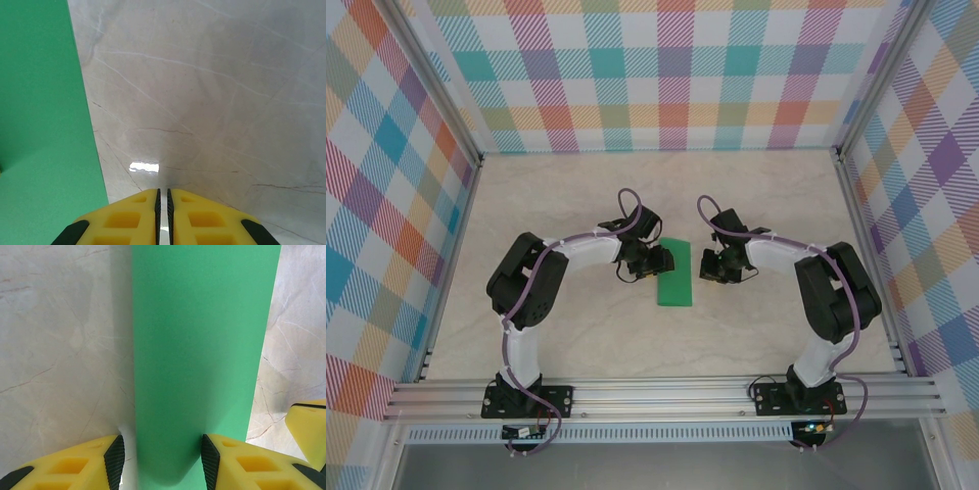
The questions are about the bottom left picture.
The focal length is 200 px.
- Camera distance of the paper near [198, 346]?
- 93 millimetres
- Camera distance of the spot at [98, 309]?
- 71 millimetres
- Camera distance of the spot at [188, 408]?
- 99 millimetres
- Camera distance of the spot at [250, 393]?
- 128 millimetres
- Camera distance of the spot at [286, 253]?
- 108 millimetres
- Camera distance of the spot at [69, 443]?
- 81 millimetres
